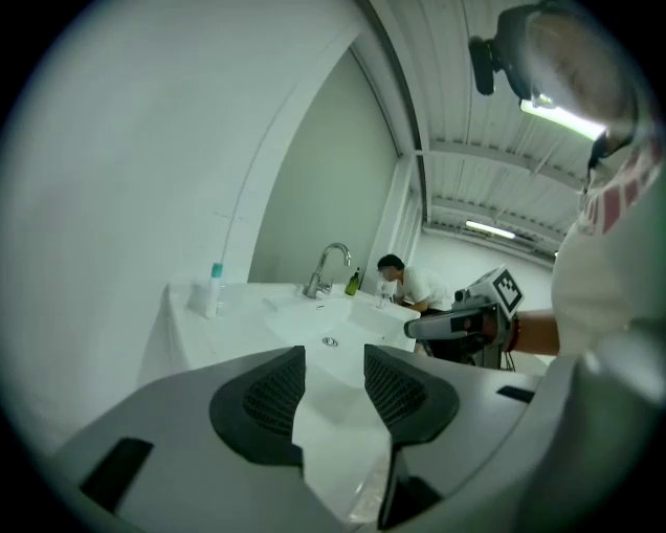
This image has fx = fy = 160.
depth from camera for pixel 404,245 Its depth is about 2.738 m.
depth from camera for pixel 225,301 Its depth is about 0.390 m.
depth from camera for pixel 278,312 Its depth is about 0.465 m.
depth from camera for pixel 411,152 Its depth is about 1.752 m.
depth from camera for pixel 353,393 Its depth is about 0.222 m.
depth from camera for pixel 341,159 Its depth is about 0.960 m.
